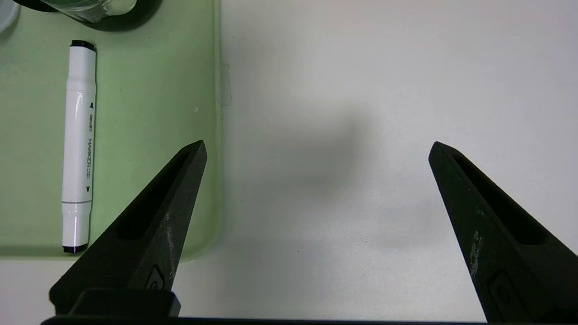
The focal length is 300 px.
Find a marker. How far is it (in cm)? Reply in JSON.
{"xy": [81, 145], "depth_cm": 20.7}
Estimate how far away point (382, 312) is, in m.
0.20
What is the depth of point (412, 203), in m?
0.20
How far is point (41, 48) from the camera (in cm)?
22.4
